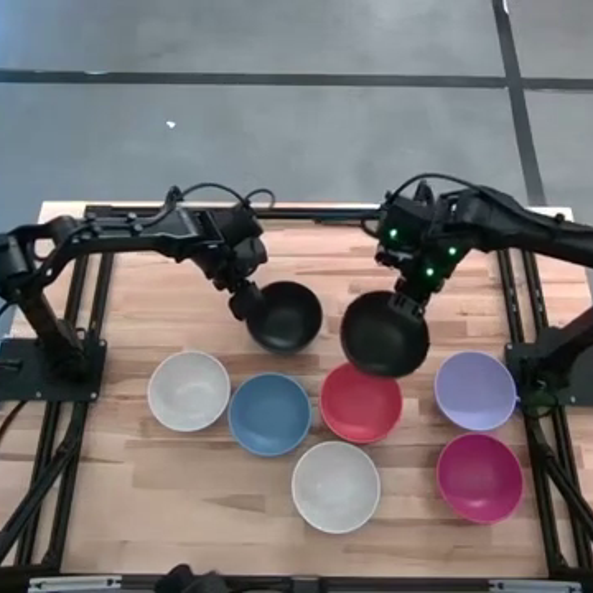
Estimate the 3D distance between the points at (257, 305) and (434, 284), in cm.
31.4
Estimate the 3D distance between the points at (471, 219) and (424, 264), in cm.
13.1
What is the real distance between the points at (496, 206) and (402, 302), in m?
0.191
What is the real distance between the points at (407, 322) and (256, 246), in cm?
33.2
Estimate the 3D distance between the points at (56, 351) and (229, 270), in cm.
32.5
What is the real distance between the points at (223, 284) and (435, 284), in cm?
38.4
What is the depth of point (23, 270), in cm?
68.9
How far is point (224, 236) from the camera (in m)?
0.874
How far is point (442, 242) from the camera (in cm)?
67.9
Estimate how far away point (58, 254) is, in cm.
70.0
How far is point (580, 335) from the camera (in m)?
0.811
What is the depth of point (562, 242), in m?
0.641
